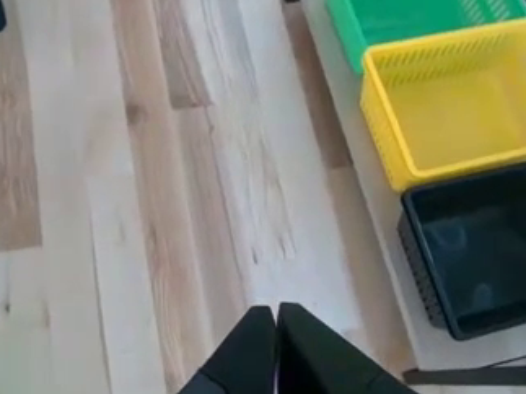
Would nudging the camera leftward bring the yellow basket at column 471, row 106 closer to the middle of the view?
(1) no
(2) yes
(1) no
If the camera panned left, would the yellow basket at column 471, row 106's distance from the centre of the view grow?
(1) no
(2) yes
(2) yes
